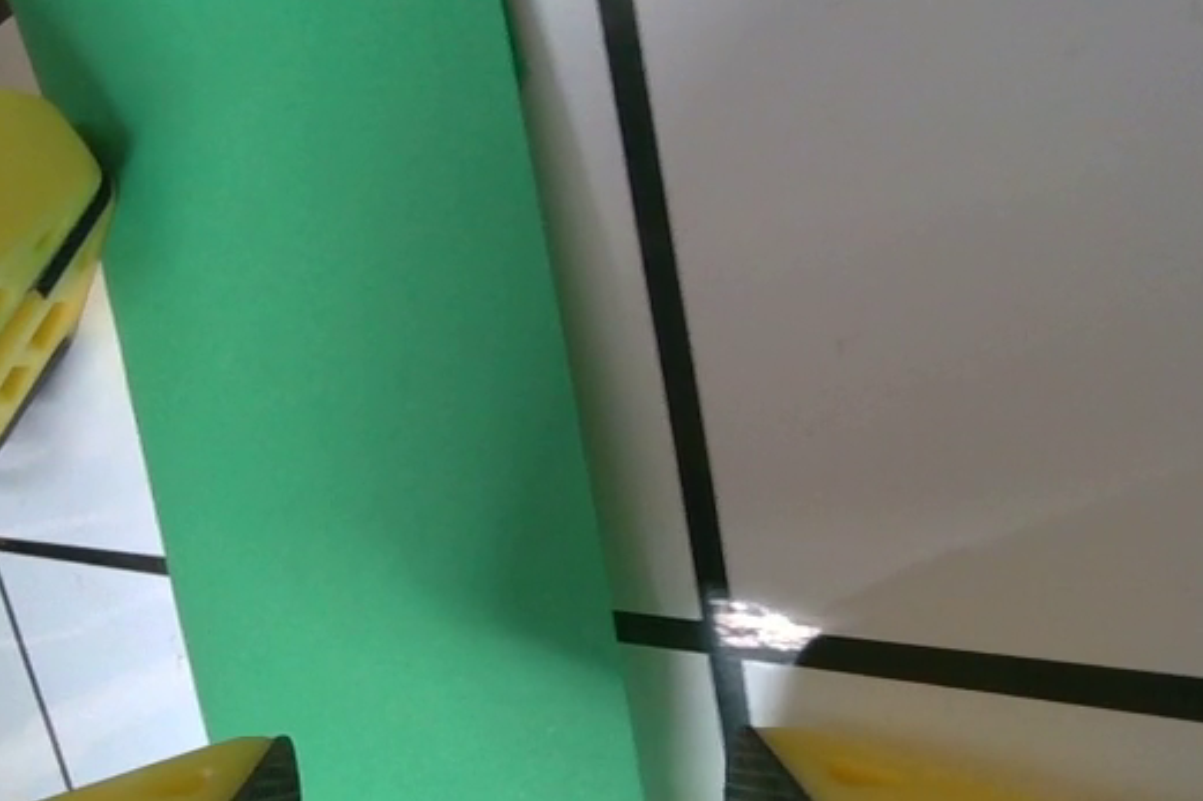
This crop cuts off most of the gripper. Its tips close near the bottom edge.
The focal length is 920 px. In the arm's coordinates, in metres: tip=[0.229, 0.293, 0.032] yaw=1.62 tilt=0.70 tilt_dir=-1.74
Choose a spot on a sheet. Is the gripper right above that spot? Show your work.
Sheet: pixel (359, 455)
Going straight down, the gripper lands at: (621, 687)
Offset right in the picture ~ -0.042 m
Offset up in the picture ~ 0.021 m
Picture right, in the arm's axes = (cos(yaw), sin(yaw)) = (cos(1.62), sin(1.62)) = (-0.049, 0.999)
Picture up, in the arm's axes = (-sin(yaw), cos(yaw)) = (-0.999, -0.049)
Move = offset right * picture right + offset up * picture up = -0.042 * (-0.049, 0.999) + 0.021 * (-0.999, -0.049) = (-0.019, -0.043) m
Goal = tip + move = (0.229, 0.293) + (-0.019, -0.043) = (0.210, 0.250) m
Length of the move = sqrt((-0.019)**2 + (-0.043)**2) = 0.047 m
Lined up (within 0.02 m)? 0.047 >= 0.02, so no
